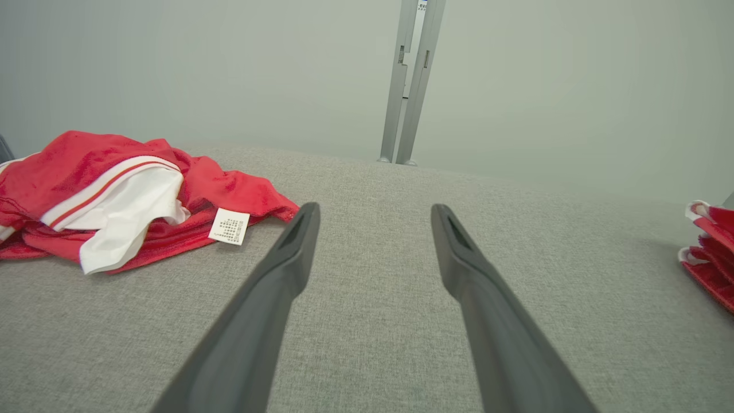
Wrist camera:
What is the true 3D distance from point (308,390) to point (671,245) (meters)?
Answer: The distance is about 0.425 meters.
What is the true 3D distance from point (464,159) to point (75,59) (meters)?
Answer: The distance is about 0.964 meters.
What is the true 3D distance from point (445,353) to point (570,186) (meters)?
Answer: The distance is about 0.766 meters.
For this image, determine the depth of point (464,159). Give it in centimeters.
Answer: I'd estimate 73.1 centimeters.
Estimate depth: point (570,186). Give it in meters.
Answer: Somewhere near 0.754 meters.
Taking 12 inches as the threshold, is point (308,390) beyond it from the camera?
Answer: no
